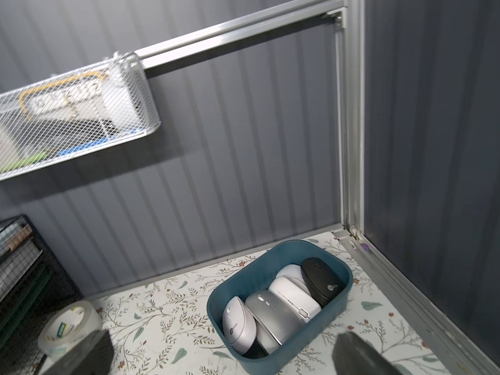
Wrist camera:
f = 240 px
**Question:** Would the gripper still be short of the black mouse near (x=323, y=282) after advancing 10 centimeters in the direction it points?
A. No
B. Yes
**Answer:** B.

**Question:** Looking at the gripper, is the black mouse near (x=323, y=282) off to its left or its right?
A. right
B. left
**Answer:** A.

**Question:** Given the gripper's current pointing direction, how far ahead of the fingertips is the storage box near (x=252, y=279)?
A. 8 centimeters
B. 16 centimeters
C. 31 centimeters
D. 4 centimeters
**Answer:** C.

**Question:** How much left-right adjustment before the fingers are lined up with the white oval plastic mouse near (x=283, y=288)?
A. left: 11 centimeters
B. right: 11 centimeters
**Answer:** B.

**Question:** Lateral offset direction of the storage box near (x=252, y=279) relative to the TCP: left or right?
A. right
B. left
**Answer:** A.

